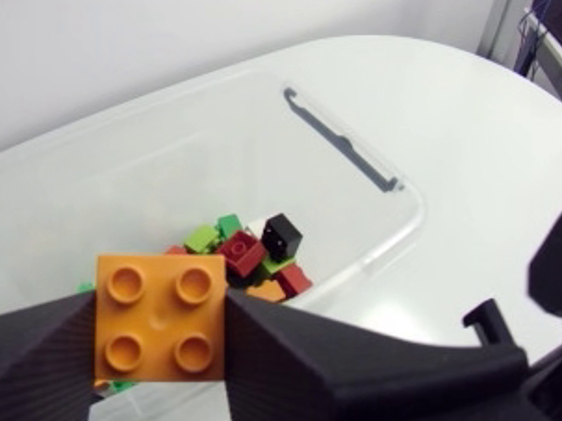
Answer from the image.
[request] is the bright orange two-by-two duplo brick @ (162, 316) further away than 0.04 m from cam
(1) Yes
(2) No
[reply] (1)
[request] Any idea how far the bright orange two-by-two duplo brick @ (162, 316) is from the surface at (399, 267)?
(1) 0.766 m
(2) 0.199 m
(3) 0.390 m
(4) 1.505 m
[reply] (3)
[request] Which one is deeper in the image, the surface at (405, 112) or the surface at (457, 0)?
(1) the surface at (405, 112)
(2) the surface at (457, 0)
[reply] (2)
